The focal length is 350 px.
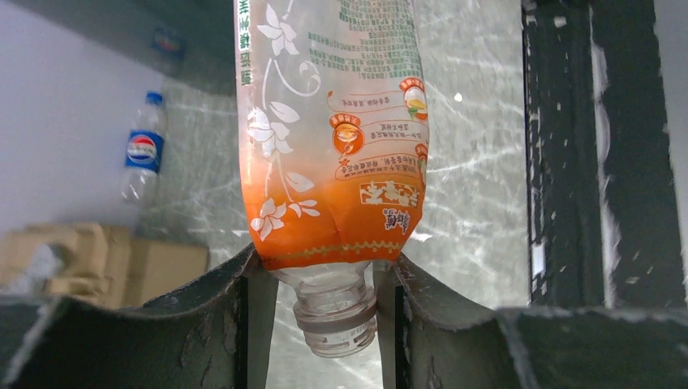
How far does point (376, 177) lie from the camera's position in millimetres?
107

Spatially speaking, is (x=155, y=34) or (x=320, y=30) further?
(x=155, y=34)

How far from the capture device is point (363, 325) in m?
0.114

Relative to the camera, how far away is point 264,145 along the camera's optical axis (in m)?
0.105

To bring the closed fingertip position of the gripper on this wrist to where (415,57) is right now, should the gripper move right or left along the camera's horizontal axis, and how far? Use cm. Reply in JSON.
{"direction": "right", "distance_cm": 3.3}

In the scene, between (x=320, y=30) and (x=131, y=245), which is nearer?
(x=320, y=30)

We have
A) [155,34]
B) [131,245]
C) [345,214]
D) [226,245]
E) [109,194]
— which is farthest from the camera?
[109,194]

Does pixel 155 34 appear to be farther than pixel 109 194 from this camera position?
No

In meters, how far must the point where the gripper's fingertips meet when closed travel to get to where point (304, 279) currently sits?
0.044

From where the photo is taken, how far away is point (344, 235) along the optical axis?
0.102m

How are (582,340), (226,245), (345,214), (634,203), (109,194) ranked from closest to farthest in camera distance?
(582,340)
(345,214)
(634,203)
(226,245)
(109,194)

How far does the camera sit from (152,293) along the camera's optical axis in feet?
1.595

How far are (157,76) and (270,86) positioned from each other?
0.786 meters

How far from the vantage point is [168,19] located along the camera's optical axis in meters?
0.368

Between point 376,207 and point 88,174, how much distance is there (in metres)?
0.721

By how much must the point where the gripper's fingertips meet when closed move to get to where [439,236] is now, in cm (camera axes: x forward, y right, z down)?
(26.3, 11.9, 2.9)

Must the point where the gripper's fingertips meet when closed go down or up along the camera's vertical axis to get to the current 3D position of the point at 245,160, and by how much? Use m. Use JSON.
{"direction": "up", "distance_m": 0.028}

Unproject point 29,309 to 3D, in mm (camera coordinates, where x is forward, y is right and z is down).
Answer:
(34, -31, 11)

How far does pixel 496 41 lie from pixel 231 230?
1.539ft

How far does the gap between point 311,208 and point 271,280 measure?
2.6 cm

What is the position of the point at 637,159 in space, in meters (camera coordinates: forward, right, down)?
(0.331, 0.281, -0.036)

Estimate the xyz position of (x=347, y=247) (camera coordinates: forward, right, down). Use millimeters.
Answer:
(102, 1, 15)

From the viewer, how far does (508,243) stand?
0.376m

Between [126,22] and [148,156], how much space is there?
1.091 ft

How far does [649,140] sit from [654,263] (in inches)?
4.55

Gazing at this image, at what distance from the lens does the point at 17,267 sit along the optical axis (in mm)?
450

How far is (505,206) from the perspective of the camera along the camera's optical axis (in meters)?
0.384
